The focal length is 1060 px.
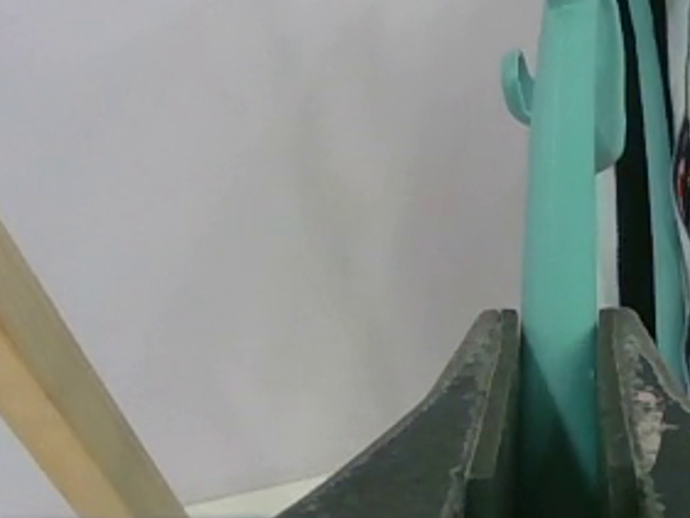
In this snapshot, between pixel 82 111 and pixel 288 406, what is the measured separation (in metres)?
0.23

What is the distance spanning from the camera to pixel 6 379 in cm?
25.6

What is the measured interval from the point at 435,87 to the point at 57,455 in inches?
11.32

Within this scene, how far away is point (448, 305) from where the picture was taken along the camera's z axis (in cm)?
61.1

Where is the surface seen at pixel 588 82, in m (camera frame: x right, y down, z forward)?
(0.035, -0.025, 0.149)

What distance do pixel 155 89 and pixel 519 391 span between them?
1.324 ft

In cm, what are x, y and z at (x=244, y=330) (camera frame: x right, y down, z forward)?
(-5.2, 3.9, 61.6)

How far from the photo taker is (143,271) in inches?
22.84

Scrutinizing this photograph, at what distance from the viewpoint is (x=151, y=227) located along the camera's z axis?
0.56 metres

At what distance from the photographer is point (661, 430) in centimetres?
9.5

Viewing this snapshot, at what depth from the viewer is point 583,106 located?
0.15 metres

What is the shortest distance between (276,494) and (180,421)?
3.43 inches

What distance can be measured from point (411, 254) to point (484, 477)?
49.4cm

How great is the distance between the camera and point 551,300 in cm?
13.0

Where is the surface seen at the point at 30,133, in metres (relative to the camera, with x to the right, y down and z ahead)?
(-0.138, -0.058, 0.518)

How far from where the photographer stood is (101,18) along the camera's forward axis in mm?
478

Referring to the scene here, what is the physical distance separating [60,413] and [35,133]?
278 mm

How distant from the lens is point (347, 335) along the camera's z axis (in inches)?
24.55

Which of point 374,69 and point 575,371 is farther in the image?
point 374,69
